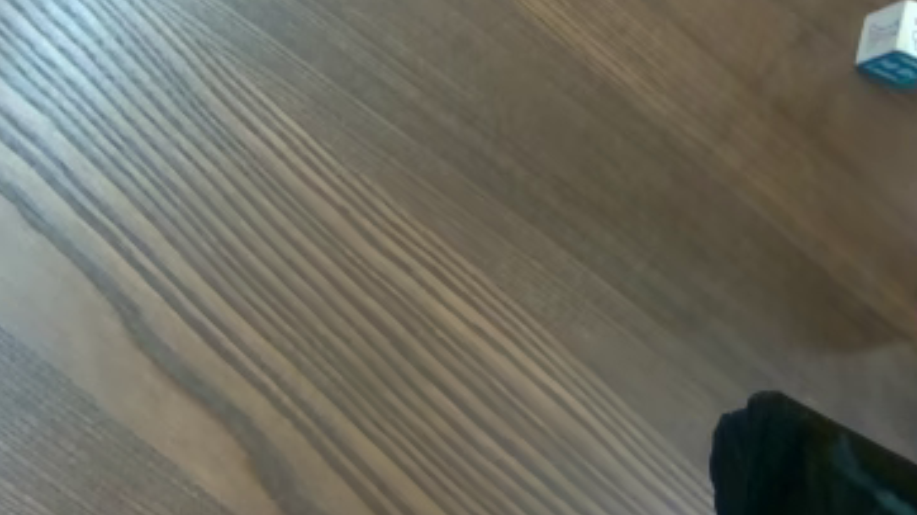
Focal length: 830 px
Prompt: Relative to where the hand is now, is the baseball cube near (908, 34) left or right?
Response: Right.

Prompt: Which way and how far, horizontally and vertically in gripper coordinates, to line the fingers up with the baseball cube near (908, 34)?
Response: Right: 287 millimetres and down: 59 millimetres.

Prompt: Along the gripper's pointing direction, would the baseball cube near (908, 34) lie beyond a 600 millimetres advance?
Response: No.

